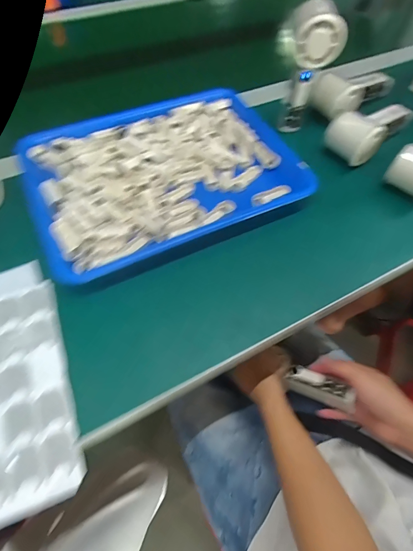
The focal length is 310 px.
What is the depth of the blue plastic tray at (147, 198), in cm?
41.1
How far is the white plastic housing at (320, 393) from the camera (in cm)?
44.5
